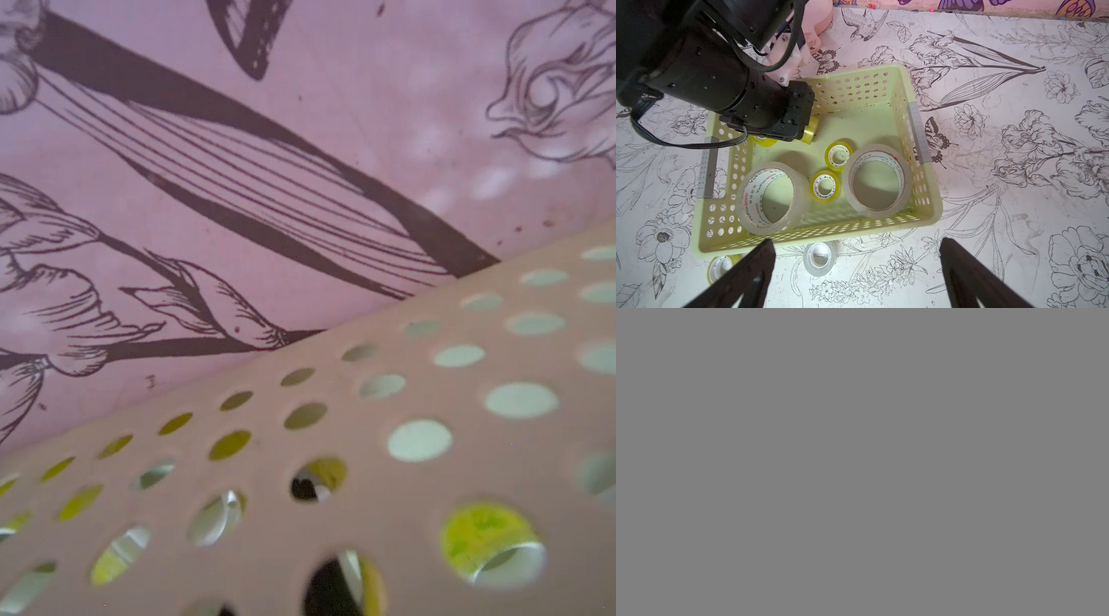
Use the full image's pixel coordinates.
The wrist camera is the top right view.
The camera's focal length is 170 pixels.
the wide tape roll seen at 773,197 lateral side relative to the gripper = left
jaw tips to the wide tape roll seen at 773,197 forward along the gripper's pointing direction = 16.5 cm
